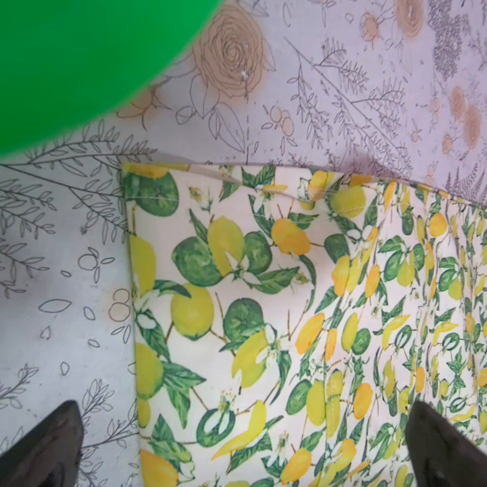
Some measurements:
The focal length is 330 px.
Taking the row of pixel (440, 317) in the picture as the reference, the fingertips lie below it.
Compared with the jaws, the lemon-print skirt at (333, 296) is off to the right.
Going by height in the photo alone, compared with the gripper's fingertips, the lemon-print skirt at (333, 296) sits higher.
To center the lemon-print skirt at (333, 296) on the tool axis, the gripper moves 5.0 centimetres right and 3.3 centimetres down.
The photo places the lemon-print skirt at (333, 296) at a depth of 19.2 centimetres.
